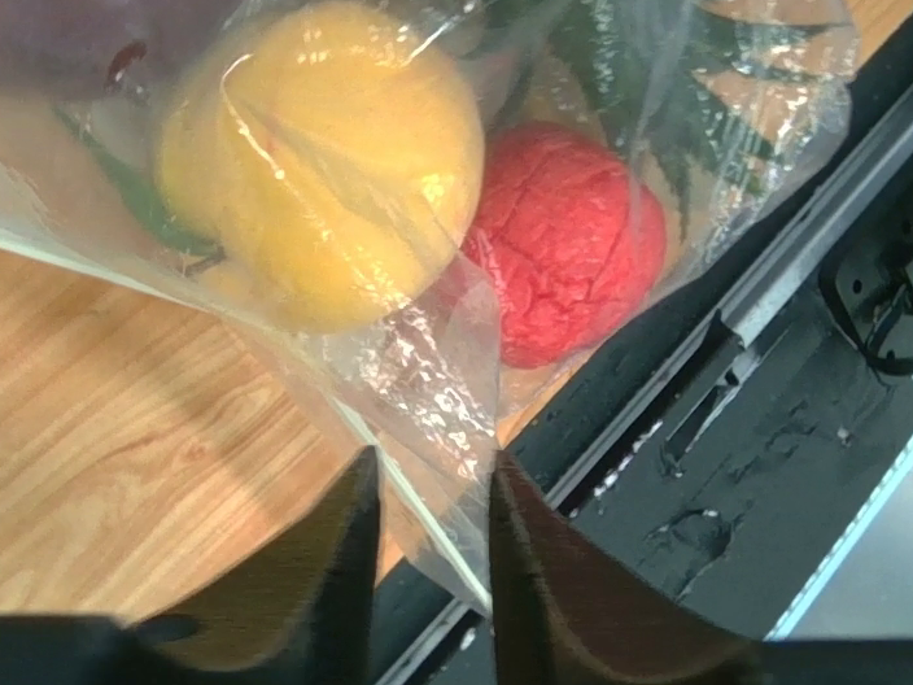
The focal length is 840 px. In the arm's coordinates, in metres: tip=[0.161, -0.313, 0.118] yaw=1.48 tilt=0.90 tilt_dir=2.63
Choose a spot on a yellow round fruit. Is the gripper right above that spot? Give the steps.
Yellow round fruit: at (319, 157)
Going straight down, the gripper lands at: (260, 401)
Gap right in the picture ≈ -0.007 m, ignoring height (the point only appears right of the landing spot because of the viewpoint)
Gap up in the picture ≈ 0.060 m
Picture right, in the arm's axes = (cos(yaw), sin(yaw)) = (cos(1.48), sin(1.48)) = (0.091, 0.996)
Picture up, in the arm's axes = (-sin(yaw), cos(yaw)) = (-0.996, 0.091)
Move = gap right * picture right + gap up * picture up = -0.007 * (0.091, 0.996) + 0.060 * (-0.996, 0.091) = (-0.060, -0.002) m
Goal = tip + move = (0.161, -0.313) + (-0.060, -0.002) = (0.101, -0.315) m
Distance to move = sqrt((-0.060)^2 + (-0.002)^2) = 0.060 m
Lined up (within 0.02 m)? 0.060 >= 0.02, so no
